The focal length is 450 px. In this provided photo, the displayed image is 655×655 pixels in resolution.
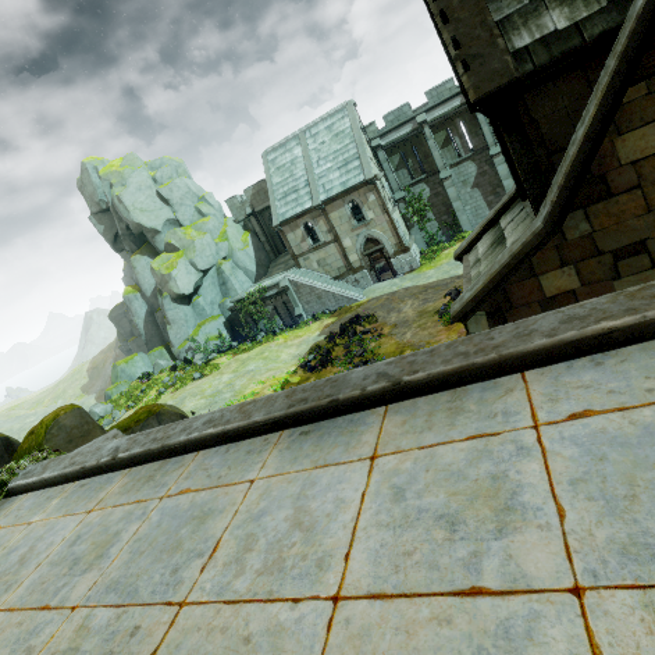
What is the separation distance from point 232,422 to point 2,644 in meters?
2.83

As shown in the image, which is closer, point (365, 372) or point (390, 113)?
point (365, 372)

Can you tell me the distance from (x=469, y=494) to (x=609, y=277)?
6.21 metres

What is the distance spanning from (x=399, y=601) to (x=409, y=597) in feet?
0.20

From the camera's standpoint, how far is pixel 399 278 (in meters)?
33.3

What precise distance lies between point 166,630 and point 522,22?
929cm

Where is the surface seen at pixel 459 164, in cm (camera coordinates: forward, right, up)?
(3404, 992, 1249)

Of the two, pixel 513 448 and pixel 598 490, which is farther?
pixel 513 448

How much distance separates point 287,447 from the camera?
4.83 metres

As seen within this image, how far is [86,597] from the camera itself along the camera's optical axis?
3.96 m

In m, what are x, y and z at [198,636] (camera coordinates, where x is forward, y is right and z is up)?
(3.05, -0.87, -2.02)

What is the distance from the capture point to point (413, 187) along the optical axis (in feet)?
117

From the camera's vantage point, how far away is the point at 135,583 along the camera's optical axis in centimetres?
384

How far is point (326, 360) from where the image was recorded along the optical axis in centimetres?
2366

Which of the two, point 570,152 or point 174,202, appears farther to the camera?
point 174,202

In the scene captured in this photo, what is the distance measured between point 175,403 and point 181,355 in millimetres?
11668

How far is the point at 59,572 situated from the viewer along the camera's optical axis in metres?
4.54

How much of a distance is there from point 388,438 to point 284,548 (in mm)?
1295

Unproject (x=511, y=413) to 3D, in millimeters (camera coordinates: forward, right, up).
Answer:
(3740, 1425, -660)

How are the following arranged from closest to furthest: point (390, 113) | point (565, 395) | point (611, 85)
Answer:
point (565, 395), point (611, 85), point (390, 113)

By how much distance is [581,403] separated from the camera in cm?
349

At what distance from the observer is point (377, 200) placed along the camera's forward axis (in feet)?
105

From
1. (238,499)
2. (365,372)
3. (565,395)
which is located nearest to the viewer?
(565,395)
